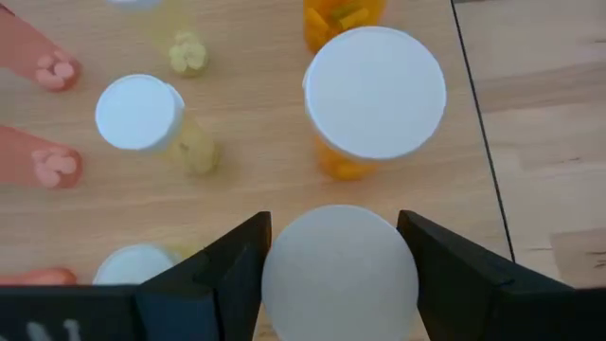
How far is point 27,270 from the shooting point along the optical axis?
0.15m

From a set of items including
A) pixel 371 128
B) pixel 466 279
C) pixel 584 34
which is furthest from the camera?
pixel 584 34

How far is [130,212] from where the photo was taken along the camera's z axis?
159 mm

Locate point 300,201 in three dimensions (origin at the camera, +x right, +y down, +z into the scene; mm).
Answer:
(-4, 15, 161)

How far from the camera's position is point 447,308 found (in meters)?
0.07

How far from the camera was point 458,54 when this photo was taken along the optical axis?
18.2 centimetres

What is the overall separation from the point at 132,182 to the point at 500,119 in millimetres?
237

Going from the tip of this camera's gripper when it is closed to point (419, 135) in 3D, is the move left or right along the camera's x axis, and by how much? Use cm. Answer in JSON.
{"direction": "right", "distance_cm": 2.8}

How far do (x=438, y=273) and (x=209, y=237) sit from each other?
0.12 metres

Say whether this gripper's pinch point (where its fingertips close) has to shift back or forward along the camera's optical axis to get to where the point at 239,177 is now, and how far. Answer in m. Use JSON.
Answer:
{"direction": "forward", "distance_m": 0.054}

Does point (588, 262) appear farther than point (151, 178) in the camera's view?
Yes

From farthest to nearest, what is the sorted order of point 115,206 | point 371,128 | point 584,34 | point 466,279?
point 584,34, point 115,206, point 371,128, point 466,279

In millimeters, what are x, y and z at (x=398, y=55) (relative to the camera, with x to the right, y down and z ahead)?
(33, -42, 110)

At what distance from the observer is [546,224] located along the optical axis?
202mm

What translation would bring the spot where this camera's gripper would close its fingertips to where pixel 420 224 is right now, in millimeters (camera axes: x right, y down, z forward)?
(23, -3, -19)

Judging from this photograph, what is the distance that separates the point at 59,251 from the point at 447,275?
181 millimetres

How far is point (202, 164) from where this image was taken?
0.515 ft

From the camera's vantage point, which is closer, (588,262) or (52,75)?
(52,75)

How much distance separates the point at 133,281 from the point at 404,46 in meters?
0.12

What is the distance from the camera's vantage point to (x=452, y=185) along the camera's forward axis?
16.6cm

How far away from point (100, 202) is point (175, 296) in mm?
146

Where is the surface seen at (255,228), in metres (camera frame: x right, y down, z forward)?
(-0.015, 0.016, 0.088)

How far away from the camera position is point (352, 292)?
0.237 feet

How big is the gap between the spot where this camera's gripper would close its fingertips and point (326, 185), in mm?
56

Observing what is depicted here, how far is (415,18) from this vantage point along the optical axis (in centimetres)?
18.3

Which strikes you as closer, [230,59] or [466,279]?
[466,279]

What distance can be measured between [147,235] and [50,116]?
0.09 metres
